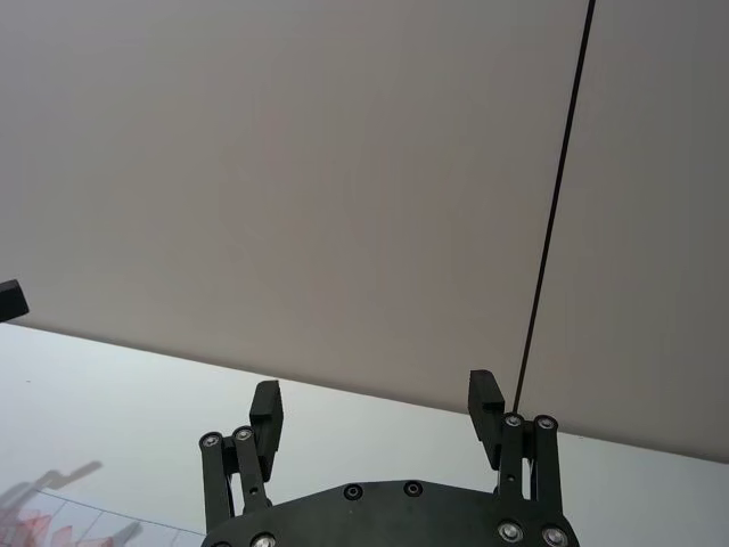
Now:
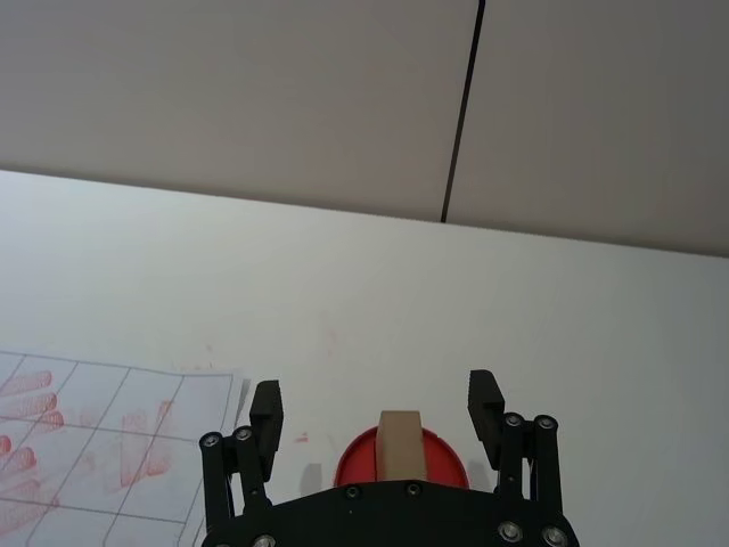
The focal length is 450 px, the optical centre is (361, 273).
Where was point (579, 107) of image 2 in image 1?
[627, 341]
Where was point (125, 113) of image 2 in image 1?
[260, 319]
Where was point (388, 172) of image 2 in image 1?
[466, 378]
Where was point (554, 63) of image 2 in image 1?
[603, 309]
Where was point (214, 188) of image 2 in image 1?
[318, 379]
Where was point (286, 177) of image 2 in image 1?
[379, 375]
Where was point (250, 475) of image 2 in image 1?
on the gripper
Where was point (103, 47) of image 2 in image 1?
[255, 276]
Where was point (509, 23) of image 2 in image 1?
[565, 281]
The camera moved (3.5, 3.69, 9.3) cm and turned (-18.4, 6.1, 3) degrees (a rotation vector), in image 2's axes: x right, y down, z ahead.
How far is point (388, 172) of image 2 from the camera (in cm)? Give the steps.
In image 1: (466, 378)
Lens distortion: small
With the camera's turn undone = (466, 378) rotated by (18.4, -6.1, -3) degrees = (416, 227)
Shift in y = 227 - 172 = 55 px
Pixels from centre = 227 - 273 = -46 px
Depth = (focal length × move down - pixels from centre × move ahead) / shift = (450 × 3.69 - (-46) × 9.3) / 55 = (1660.5 - (-427.8)) / 55 = 2088.3 / 55 = 38.0 cm
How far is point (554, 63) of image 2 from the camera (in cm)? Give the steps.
In image 1: (603, 309)
Lens distortion: small
With the camera's turn undone = (603, 309) rotated by (18.4, -6.1, -3) degrees = (548, 153)
Shift in y = 153 - 63 = 90 px
Pixels from centre = 153 - 273 = -120 px
Depth = (focal length × move down - pixels from centre × move ahead) / shift = (450 × 3.69 - (-120) × 9.3) / 90 = (1660.5 - (-1116)) / 90 = 2776.5 / 90 = 30.9 cm
